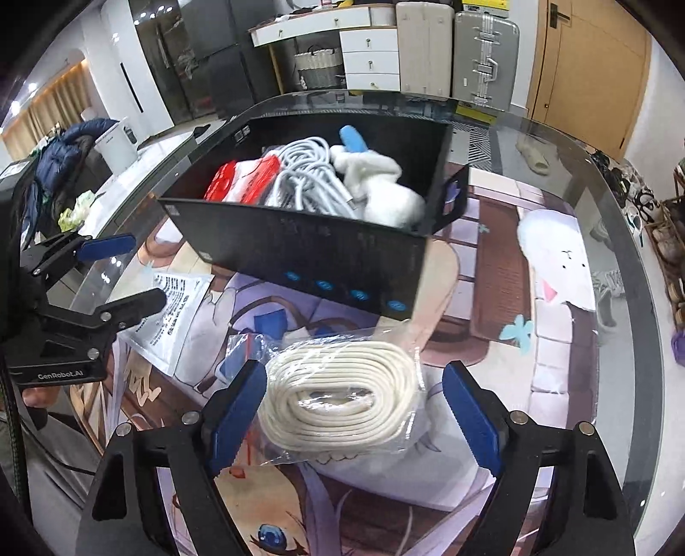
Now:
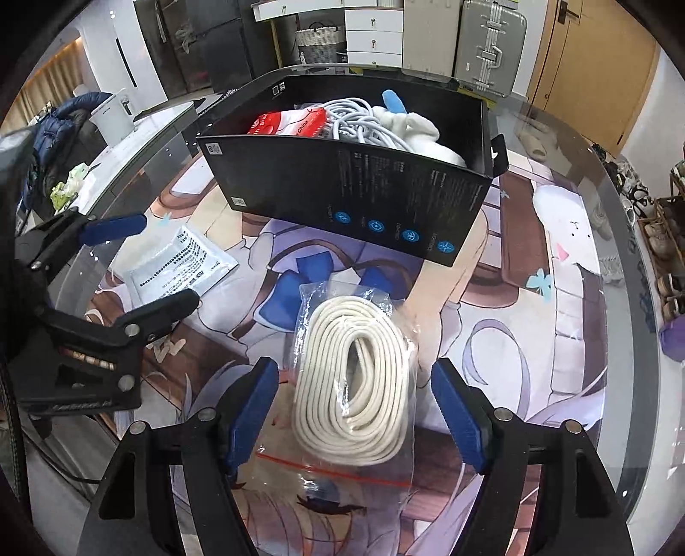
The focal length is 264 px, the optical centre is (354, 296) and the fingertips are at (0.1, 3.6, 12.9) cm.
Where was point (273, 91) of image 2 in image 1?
[236, 137]
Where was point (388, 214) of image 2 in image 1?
[333, 274]
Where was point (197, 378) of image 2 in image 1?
[169, 423]
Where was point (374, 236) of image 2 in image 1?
[326, 294]
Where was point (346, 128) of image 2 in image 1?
[294, 179]
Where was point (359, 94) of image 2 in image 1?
[322, 132]
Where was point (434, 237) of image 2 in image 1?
[383, 296]
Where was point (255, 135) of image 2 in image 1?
[205, 196]
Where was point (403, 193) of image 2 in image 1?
[339, 256]
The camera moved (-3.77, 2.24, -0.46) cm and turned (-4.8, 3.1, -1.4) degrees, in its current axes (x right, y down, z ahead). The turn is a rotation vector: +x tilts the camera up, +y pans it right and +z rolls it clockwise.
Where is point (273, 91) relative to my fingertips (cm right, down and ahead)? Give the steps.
Match in image 1: (236, 137)
Lens distortion: too large to triangulate
Depth by eye ~ 16.6 cm
Right of the camera ~ -7.0 cm
Down from the camera ~ -17.5 cm
From the fingertips = (right, down, depth) - fingertips = (-7.0, -17.5, 16.6) - (0.1, 3.6, 12.9) = (-7.1, -21.1, 3.7) cm
Would closing now pinch that exact spot? no
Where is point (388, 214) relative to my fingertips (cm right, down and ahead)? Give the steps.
Match in image 1: (333, 274)
Lens distortion: small
With the camera's turn undone = (333, 274) rotated by (4.8, -3.1, 1.4) degrees = (319, 251)
Shift in x = 319 - 388 = -69 px
Pixels from centre = 319 - 354 = -35 px
Depth = (focal length * move right - pixels from centre * move ahead) / shift = (264 * (-3.77) - (-35) * (-0.46)) / (-69) = (-995.28 - 16.1) / (-69) = -1011.38 / (-69) = 14.7 cm
Right of the camera ~ 1.9 cm
Down from the camera ~ -4.7 cm
From the fingertips = (right, down, depth) - fingertips = (1.9, -4.7, 14.7) - (0.1, 3.6, 12.9) = (1.8, -8.3, 1.8) cm
Would closing now pinch that exact spot? no
